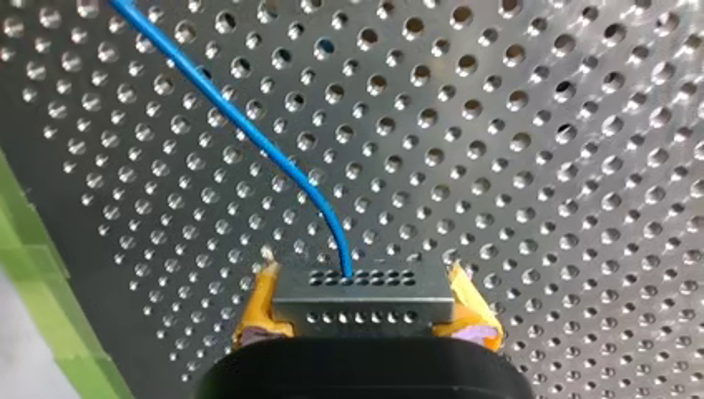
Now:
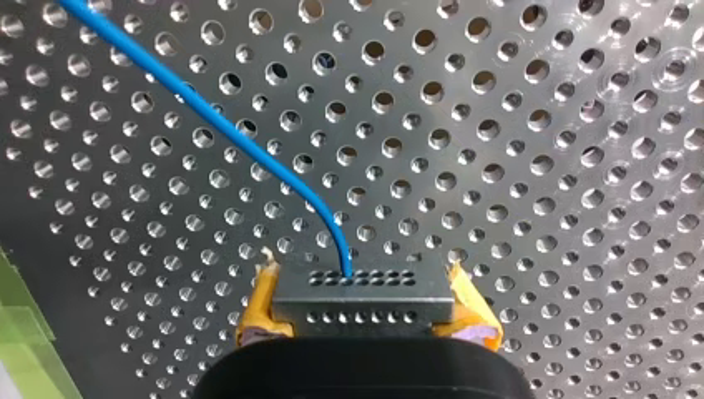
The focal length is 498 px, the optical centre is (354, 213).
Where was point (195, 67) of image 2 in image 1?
[210, 52]
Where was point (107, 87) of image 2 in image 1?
[133, 71]
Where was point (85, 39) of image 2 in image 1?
[114, 28]
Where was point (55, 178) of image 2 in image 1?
[87, 154]
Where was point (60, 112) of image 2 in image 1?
[92, 94]
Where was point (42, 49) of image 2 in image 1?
[76, 37]
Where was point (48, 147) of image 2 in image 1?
[81, 125]
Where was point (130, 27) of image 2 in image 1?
[153, 17]
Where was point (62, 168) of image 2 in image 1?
[93, 145]
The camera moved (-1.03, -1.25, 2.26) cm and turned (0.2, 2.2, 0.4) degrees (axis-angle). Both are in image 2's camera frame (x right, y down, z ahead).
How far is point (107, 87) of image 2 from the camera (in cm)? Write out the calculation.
Match in image 1: (133, 71)
Lens distortion: small
With the camera's turn undone = (133, 71) rotated by (-0.2, -2.2, -0.4) degrees = (109, 72)
Shift in y = 72 − 87 = -15 px
Pixels from centre = 72 − 213 = -141 px
Depth = (focal length × move down − pixels from centre × move ahead) / shift = (498 × (-1.25) − (-141) × 2.26) / (-15) = (-622.5 − (-318.66)) / (-15) = -303.84 / (-15) = 20.3 cm
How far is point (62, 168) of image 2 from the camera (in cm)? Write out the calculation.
Match in image 1: (93, 145)
Lens distortion: small
With the camera's turn undone = (93, 145) rotated by (-0.2, -2.2, -0.4) degrees = (68, 147)
Shift in y = 147 − 168 = -21 px
Pixels from centre = 147 − 213 = -66 px
Depth = (focal length × move down − pixels from centre × move ahead) / shift = (498 × (-1.25) − (-66) × 2.26) / (-21) = (-622.5 − (-149.16)) / (-21) = -473.34 / (-21) = 22.5 cm
